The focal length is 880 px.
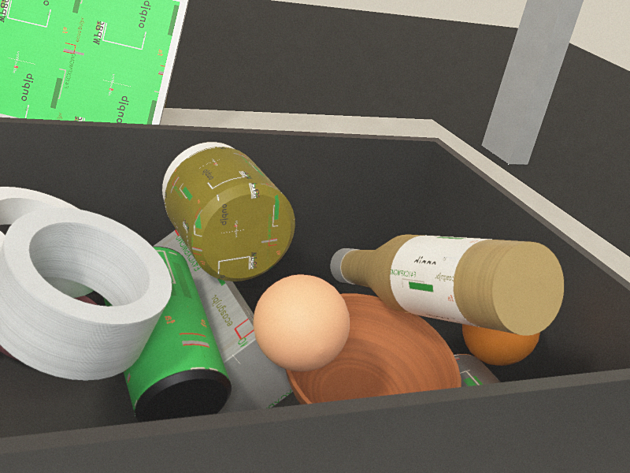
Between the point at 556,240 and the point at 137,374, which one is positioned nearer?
the point at 137,374

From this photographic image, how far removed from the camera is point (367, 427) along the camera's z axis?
47.6 centimetres

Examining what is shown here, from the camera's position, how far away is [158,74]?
111.8 cm

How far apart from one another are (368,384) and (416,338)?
0.172ft

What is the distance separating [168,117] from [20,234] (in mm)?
785

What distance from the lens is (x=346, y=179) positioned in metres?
0.880

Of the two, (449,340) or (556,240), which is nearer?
(556,240)

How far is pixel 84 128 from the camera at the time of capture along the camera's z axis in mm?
742

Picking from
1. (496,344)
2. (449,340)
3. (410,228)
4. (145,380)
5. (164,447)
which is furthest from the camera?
(410,228)

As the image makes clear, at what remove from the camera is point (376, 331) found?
2.320 feet

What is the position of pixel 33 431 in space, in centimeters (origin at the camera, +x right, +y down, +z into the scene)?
(-20.5, 14.2, 64.4)

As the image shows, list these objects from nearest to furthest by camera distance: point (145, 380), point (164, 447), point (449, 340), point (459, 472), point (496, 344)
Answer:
point (164, 447), point (459, 472), point (145, 380), point (496, 344), point (449, 340)

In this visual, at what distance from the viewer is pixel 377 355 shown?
70.6 centimetres

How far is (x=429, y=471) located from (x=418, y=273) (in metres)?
0.153

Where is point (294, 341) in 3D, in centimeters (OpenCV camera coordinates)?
(-1.4, 6.9, 58.0)

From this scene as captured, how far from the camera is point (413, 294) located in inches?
24.78

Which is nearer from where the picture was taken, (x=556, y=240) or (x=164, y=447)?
(x=164, y=447)

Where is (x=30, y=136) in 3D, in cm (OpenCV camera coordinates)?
(-23.4, -8.2, 72.6)

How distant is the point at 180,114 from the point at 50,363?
2.753ft

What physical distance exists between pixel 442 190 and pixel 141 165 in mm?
304

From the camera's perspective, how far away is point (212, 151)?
0.693 m

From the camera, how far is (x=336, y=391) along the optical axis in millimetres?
677

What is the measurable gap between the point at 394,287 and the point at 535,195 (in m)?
0.738
